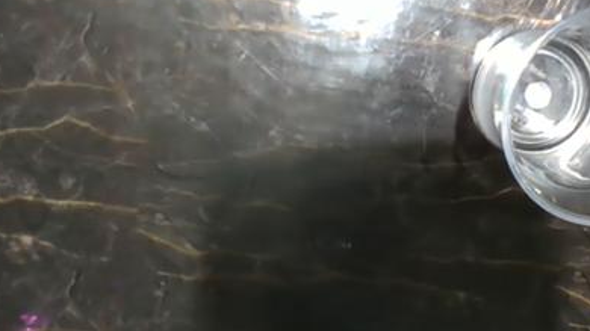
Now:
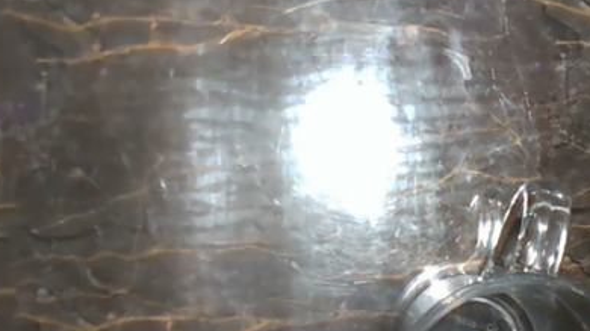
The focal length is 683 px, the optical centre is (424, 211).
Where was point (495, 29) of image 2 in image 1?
out of view
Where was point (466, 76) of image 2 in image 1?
out of view
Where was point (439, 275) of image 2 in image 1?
[525, 26]
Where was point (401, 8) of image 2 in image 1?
out of view
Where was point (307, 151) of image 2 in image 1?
out of view
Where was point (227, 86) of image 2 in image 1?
out of view
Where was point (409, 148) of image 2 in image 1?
out of view
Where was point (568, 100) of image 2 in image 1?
out of view
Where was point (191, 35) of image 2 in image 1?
out of view
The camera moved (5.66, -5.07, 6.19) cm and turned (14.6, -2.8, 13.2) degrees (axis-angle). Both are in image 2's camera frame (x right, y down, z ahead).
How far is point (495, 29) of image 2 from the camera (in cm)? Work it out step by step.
Same point in image 1: out of view, so can't triangulate
Estimated depth ~ 35.4 cm
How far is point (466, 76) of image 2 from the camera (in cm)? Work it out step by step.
Same point in image 1: out of view, so can't triangulate
Estimated depth ~ 35.2 cm
